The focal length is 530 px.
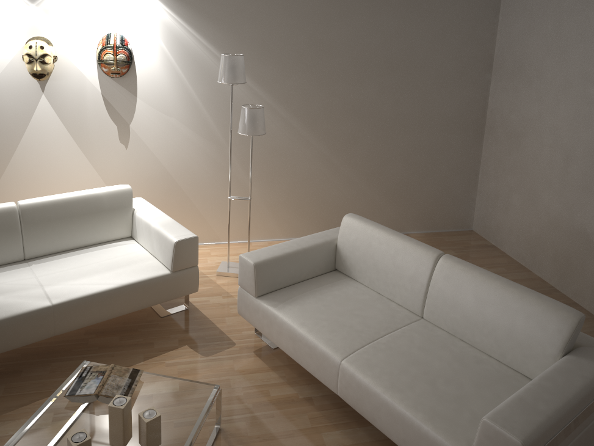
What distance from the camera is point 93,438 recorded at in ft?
7.57

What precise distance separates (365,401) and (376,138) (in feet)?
8.80

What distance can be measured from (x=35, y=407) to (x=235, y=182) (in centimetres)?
227

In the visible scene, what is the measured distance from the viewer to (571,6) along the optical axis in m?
3.76

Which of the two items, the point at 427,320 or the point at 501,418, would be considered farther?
the point at 427,320

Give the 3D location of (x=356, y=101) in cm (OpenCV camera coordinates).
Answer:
(51, -104, 454)

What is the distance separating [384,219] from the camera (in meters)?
5.03

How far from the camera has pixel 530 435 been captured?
1.98 meters

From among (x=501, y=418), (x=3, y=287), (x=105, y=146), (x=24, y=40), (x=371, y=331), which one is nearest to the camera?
(x=501, y=418)

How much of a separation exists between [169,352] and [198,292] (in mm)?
702

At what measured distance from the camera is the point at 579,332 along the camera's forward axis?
2466 millimetres

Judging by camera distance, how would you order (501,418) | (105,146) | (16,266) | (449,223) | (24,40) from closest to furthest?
1. (501,418)
2. (16,266)
3. (24,40)
4. (105,146)
5. (449,223)

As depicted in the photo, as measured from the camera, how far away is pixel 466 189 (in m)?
5.13

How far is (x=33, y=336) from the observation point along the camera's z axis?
2.94 meters

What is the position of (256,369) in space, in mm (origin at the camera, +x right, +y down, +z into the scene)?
(-228, 809, 3176)

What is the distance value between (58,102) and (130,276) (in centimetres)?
163

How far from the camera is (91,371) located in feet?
8.60

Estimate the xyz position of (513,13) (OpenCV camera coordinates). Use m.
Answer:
(1.86, -1.78, 4.37)

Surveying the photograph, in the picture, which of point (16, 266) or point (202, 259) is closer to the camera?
point (16, 266)

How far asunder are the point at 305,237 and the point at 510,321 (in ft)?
4.30

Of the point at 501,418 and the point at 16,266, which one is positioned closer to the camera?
the point at 501,418

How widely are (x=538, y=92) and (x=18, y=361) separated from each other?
4.07m

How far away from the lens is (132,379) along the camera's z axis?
102 inches
